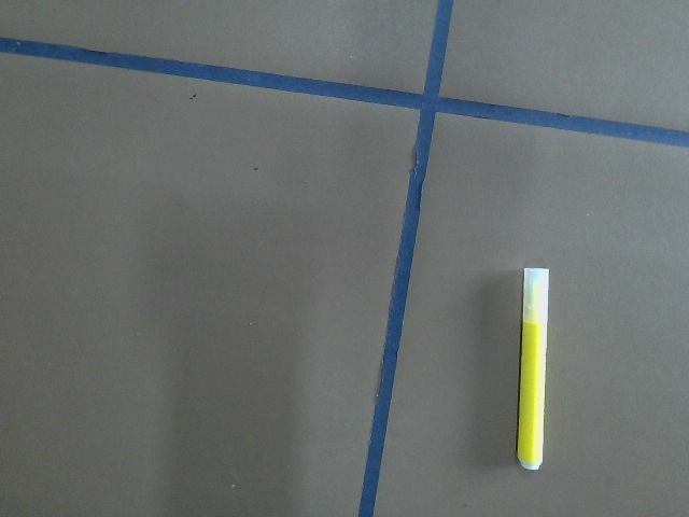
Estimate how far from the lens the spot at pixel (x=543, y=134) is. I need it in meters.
0.334
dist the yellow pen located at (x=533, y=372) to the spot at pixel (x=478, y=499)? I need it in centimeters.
9.6
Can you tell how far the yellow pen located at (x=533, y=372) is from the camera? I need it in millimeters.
332
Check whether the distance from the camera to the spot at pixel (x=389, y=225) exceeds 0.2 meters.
yes
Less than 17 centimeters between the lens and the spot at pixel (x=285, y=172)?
no
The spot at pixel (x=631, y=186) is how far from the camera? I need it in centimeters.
33.4
